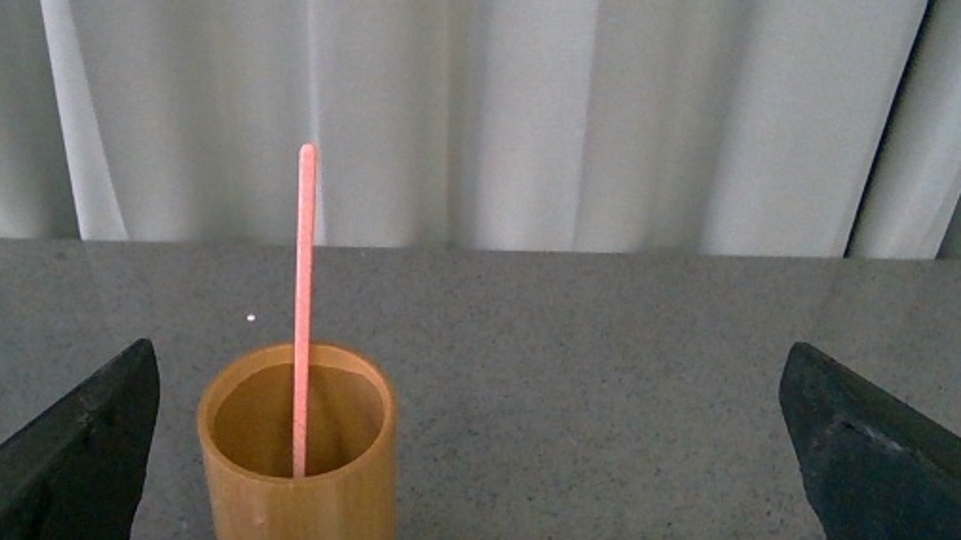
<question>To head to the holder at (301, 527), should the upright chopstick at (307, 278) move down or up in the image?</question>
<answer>Down.</answer>
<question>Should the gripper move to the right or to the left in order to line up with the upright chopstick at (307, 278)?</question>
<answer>Left.</answer>
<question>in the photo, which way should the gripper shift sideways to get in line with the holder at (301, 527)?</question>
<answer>Left.</answer>
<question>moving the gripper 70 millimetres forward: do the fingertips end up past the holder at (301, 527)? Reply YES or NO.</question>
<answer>NO.</answer>
